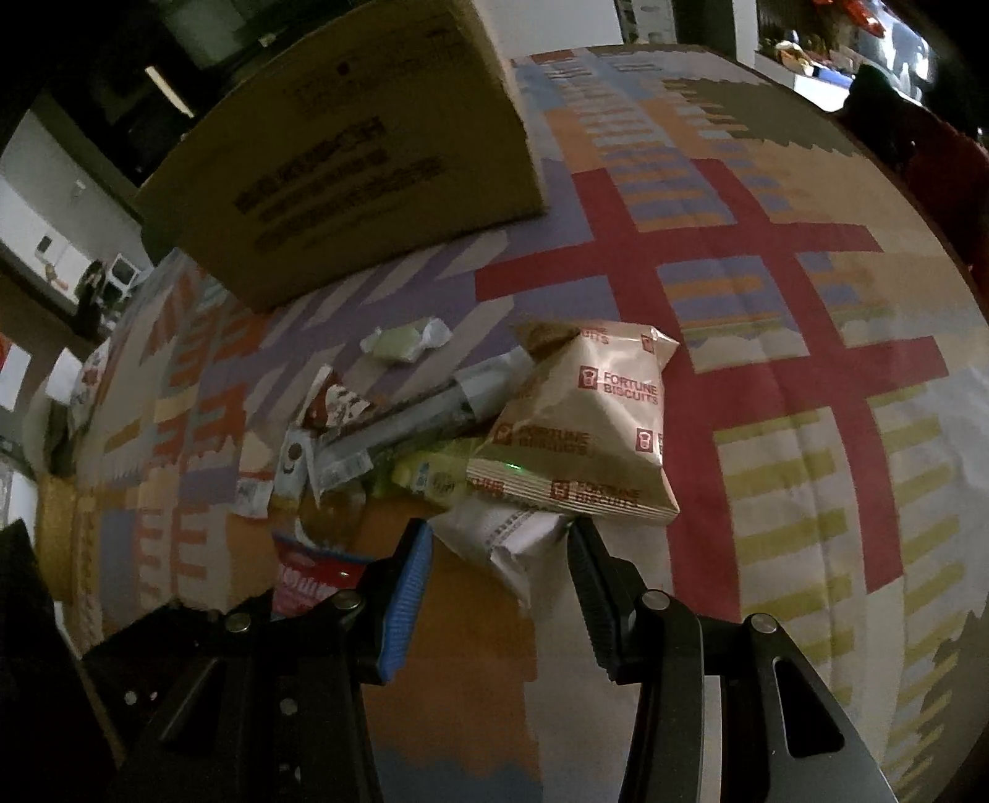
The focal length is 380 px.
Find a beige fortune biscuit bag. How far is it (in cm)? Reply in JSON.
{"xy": [578, 438], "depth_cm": 10.8}
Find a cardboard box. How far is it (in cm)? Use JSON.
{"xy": [379, 140], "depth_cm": 13.8}
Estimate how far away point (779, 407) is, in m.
0.12
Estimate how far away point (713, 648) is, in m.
0.06
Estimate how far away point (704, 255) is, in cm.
16.0
